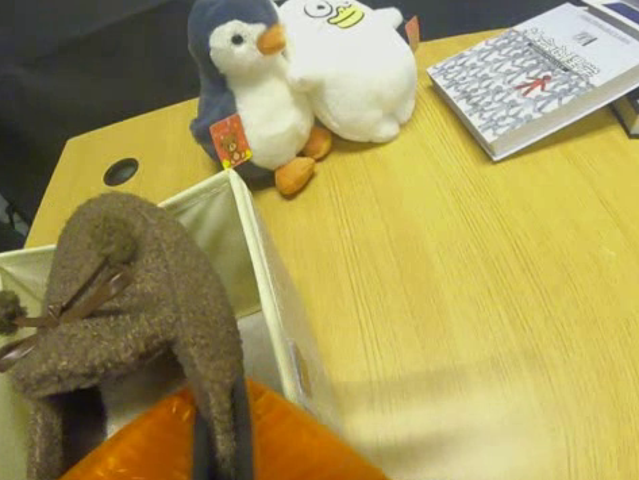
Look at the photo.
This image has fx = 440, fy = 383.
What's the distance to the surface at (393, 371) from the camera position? approximately 33.6 cm
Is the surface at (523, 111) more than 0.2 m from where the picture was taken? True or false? true
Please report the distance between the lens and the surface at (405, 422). approximately 30.9 cm
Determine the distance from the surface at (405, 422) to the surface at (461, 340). approximately 8.5 cm
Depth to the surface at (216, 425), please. approximately 11.6 cm
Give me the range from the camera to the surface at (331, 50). approximately 39.8 cm
